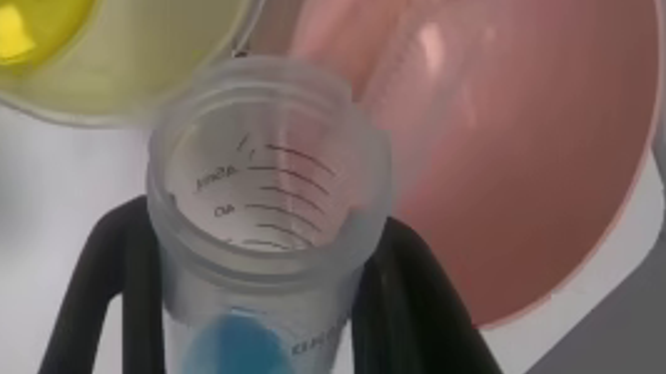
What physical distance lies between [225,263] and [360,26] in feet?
0.69

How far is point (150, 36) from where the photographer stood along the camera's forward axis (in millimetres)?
271

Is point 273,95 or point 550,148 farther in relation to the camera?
point 550,148

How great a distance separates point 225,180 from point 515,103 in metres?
0.22

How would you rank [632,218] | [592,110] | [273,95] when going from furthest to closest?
1. [632,218]
2. [592,110]
3. [273,95]

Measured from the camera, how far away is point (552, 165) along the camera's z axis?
12.65 inches

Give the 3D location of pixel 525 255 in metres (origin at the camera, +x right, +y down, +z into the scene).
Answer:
(0.067, 0.025, 0.306)

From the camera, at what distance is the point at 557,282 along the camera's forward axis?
294 millimetres

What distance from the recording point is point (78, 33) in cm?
25.7

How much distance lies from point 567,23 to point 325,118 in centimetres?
21.3

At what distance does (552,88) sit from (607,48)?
0.02 metres

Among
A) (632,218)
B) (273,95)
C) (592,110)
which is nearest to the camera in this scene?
(273,95)

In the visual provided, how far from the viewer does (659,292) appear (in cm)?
50.5

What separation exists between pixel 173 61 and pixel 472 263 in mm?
129

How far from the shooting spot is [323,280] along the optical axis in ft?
0.35

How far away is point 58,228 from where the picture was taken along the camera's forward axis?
26.5cm

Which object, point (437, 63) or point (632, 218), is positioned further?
point (632, 218)

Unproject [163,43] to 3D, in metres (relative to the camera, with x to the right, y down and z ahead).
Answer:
(-0.058, -0.049, 0.275)

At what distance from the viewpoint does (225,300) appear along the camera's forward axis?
4.30 inches

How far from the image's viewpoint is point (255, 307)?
0.11m

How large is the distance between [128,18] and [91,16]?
13 mm

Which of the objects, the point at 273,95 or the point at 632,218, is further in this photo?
the point at 632,218

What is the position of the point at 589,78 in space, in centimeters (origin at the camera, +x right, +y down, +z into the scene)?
(8.9, -3.8, 31.4)
